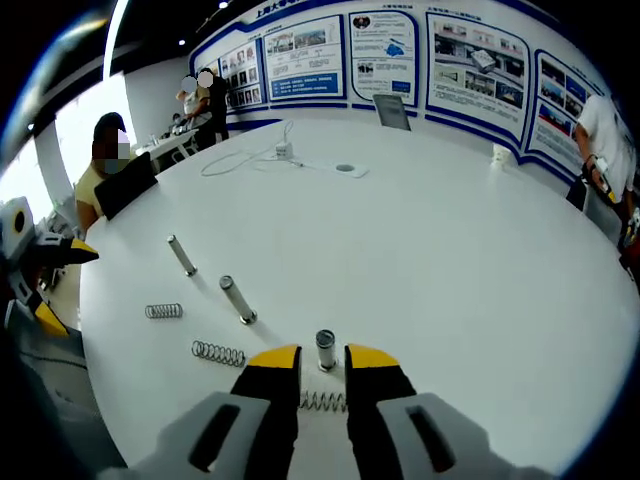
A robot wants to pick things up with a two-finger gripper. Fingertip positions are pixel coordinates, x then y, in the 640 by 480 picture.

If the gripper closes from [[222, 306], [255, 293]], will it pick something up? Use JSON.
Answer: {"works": true}

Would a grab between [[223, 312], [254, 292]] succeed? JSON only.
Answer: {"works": true}

